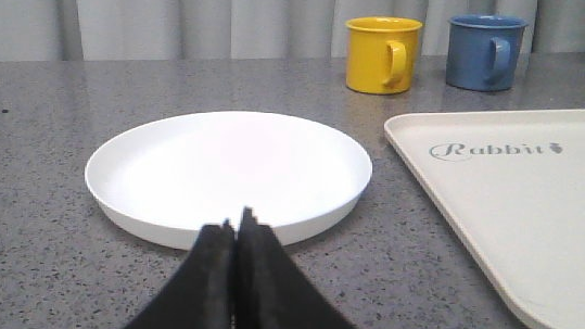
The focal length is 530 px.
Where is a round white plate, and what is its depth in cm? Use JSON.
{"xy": [229, 171], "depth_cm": 38.4}
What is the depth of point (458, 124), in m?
0.447
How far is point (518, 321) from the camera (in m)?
0.232
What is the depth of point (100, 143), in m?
0.441
